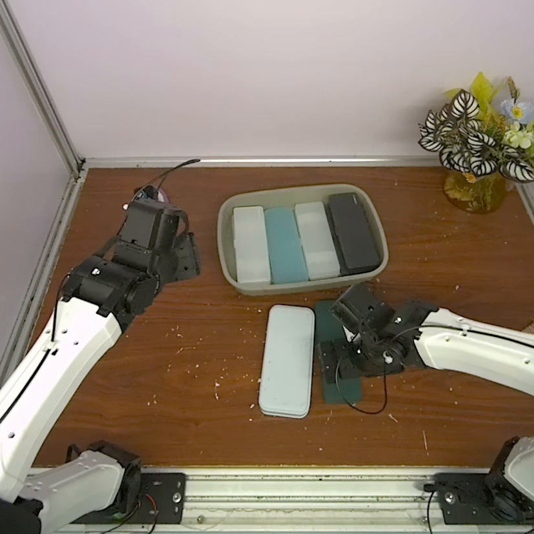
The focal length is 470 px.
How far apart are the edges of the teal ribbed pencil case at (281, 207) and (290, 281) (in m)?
0.182
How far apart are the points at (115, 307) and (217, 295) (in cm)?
49.8
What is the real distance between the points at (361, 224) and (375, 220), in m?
0.033
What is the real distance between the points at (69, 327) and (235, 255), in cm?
53.3
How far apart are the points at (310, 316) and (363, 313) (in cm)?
26.4
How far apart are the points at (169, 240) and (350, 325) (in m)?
0.299
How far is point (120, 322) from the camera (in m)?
0.512
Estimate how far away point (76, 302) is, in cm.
50.0
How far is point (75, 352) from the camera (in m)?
0.465
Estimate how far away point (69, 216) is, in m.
1.159
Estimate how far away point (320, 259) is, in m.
1.018
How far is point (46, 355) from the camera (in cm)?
46.0
